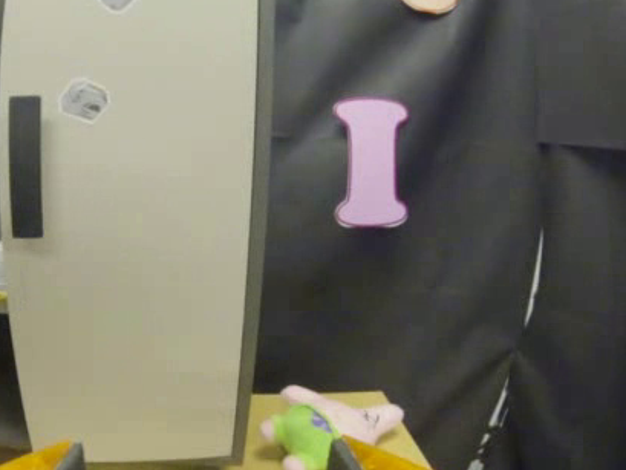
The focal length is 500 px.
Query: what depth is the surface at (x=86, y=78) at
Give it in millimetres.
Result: 400
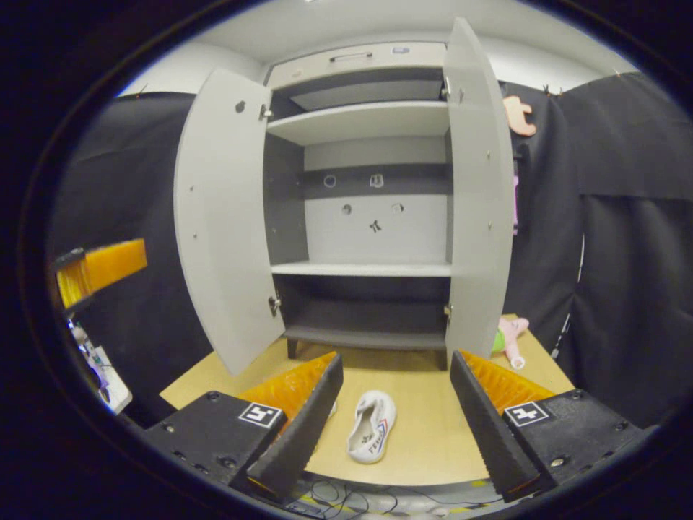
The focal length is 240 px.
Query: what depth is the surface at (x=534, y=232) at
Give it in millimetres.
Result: 771
